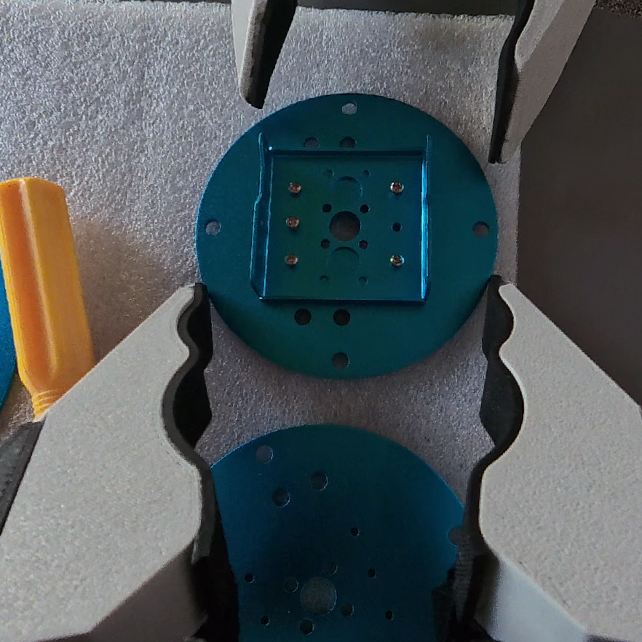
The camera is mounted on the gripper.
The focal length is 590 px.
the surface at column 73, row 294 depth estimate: 15 cm
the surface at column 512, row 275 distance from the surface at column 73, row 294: 11 cm
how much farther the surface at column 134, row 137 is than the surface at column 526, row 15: 4 cm
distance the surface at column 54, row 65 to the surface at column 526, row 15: 13 cm
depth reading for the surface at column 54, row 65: 18 cm
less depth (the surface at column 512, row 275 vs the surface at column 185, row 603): the surface at column 185, row 603
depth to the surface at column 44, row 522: 8 cm
